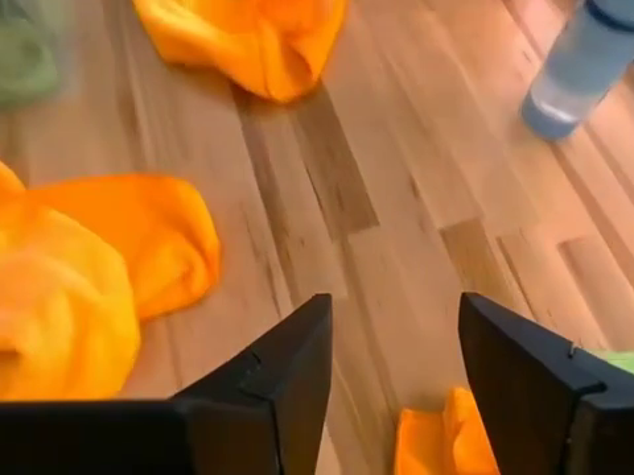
The z-distance from the camera to the spot at (x=127, y=112) is 416 mm.
The camera sees the spot at (x=531, y=176) at a depth of 370 mm.
From the viewpoint of this photo, the spot at (x=348, y=73) is 425 mm away.
From the viewpoint of this photo, the spot at (x=38, y=56) is 411 mm away.
The depth of the spot at (x=23, y=269) is 309 mm.
From the lens, the spot at (x=300, y=405) is about 71 mm away.
The camera is separated from the spot at (x=494, y=162) by 377 mm.
The estimated distance from the spot at (x=23, y=269) to the spot at (x=38, y=56) is 217 mm.
